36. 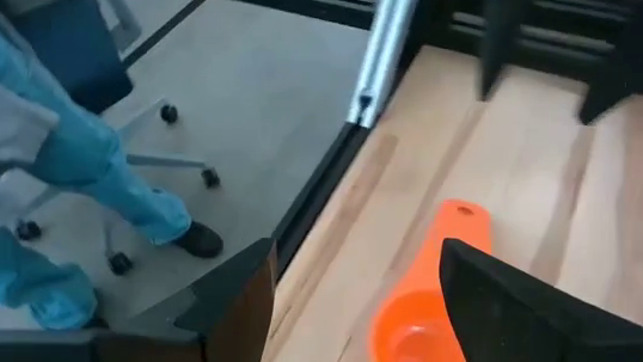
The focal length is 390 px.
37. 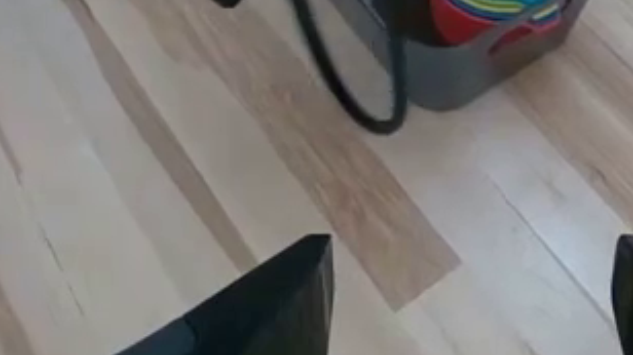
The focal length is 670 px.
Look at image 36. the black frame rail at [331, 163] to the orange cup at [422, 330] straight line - 133mm
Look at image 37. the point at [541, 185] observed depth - 375mm
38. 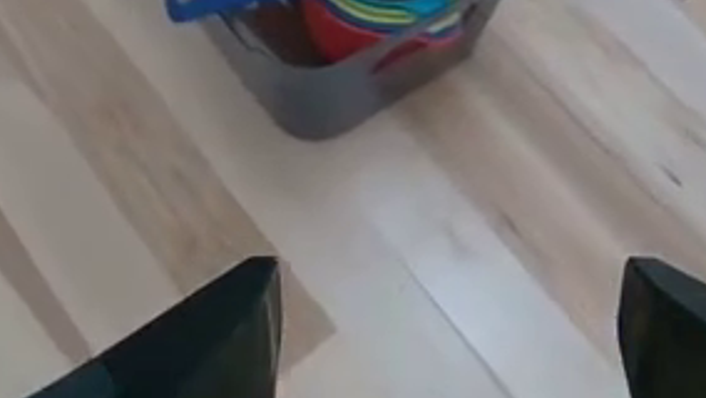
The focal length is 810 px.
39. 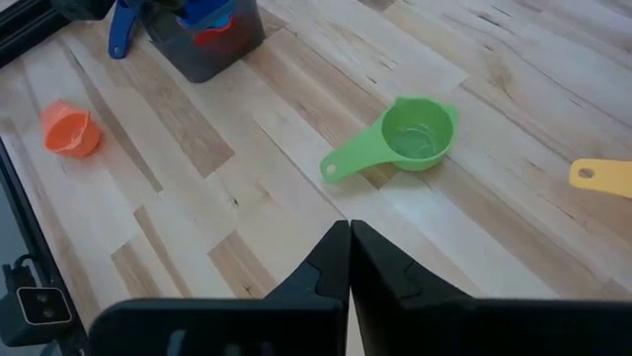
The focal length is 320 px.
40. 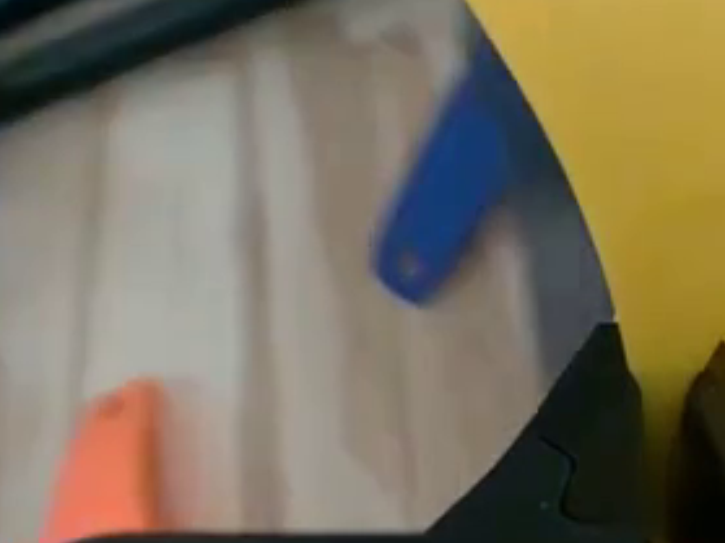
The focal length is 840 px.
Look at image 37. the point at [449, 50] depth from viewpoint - 346mm
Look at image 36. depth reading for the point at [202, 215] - 1191mm
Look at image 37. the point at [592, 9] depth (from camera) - 418mm
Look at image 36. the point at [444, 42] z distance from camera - 337mm
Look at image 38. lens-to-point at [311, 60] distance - 379mm
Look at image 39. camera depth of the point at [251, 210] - 348mm
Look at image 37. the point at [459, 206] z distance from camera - 378mm
